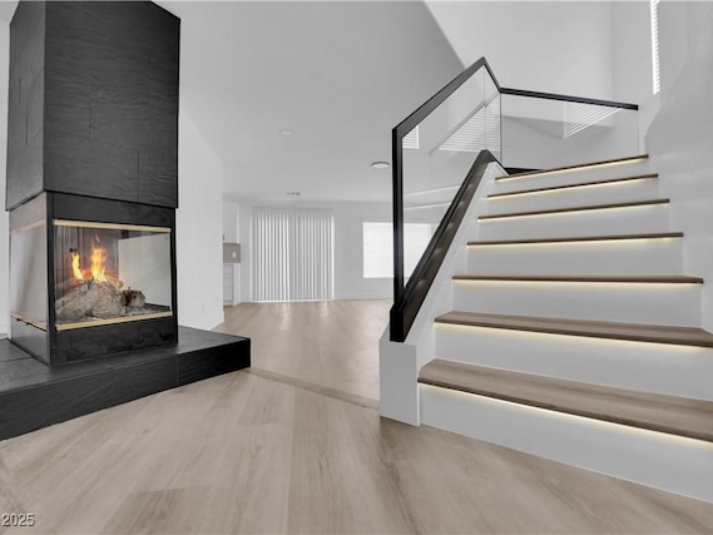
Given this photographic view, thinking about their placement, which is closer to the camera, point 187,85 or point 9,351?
point 9,351

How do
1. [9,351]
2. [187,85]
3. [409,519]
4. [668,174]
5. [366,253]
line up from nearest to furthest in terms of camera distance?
[409,519] < [668,174] < [9,351] < [187,85] < [366,253]

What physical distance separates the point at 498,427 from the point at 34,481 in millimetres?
1615

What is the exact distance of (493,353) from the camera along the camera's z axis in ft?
5.14

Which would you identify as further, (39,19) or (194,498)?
(39,19)

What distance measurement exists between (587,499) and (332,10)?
2.83 meters

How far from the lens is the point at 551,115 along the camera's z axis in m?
3.41

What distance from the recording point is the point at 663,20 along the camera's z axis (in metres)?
1.72

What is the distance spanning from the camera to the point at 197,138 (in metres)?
4.10

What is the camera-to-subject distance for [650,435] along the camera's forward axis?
1.05 meters

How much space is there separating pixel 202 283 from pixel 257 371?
2.32m

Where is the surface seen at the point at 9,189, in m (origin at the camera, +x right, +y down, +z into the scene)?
(-2.15, -0.48, 2.21)

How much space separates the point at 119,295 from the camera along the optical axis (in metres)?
2.11

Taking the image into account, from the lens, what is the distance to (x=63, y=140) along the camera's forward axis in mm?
1790

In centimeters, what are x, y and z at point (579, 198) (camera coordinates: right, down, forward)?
(136, -42, 208)

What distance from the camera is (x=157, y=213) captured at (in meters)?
2.23

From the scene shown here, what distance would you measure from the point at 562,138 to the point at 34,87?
173 inches

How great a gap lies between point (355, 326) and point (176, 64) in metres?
3.32

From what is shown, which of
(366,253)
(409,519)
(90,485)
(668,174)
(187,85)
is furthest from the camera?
(366,253)

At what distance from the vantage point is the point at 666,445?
1.02 m

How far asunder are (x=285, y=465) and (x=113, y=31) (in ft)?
8.03

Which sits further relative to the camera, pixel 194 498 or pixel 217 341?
pixel 217 341

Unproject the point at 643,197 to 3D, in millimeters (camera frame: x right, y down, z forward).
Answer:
(1571, -384, 1854)
